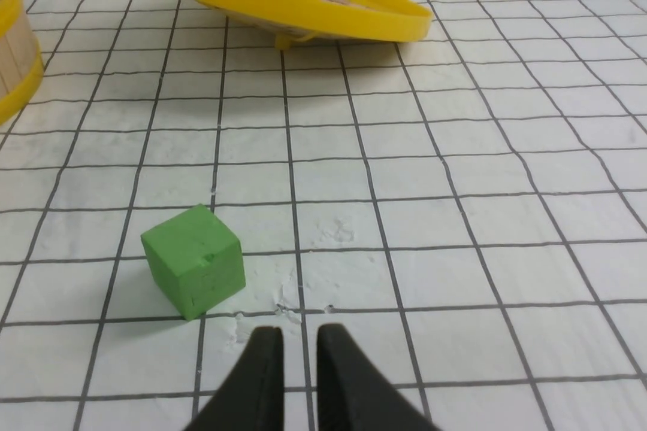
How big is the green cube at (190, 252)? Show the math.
Actual size ≈ 4.7 cm
Endpoints: (169, 219), (222, 300)
Size in pixels = √((222 - 169)² + (300 - 219)²) = 97 px
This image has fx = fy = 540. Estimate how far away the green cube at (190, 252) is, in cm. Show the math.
Distance = focal length × actual size / size in pixels = 540 × 4.7 / 97 = 26.2 cm
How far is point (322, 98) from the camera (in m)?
0.40
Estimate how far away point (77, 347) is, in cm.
25.2
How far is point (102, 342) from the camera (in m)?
0.25
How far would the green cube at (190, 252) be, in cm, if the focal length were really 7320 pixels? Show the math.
Distance = focal length × actual size / size in pixels = 7320 × 4.7 / 97 = 354.7 cm
